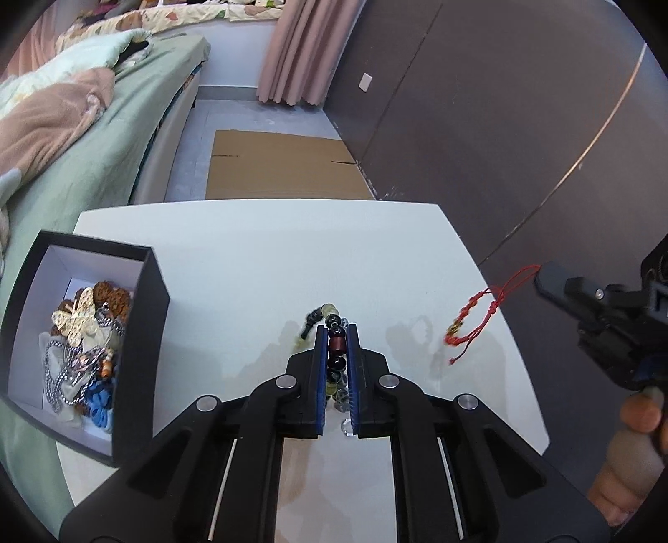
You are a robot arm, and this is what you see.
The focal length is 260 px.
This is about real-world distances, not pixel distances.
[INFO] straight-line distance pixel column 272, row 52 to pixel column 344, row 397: 154 cm
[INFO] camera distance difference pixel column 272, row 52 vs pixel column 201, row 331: 83 cm
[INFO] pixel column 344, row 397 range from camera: 16 cm
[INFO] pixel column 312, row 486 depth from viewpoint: 12 cm
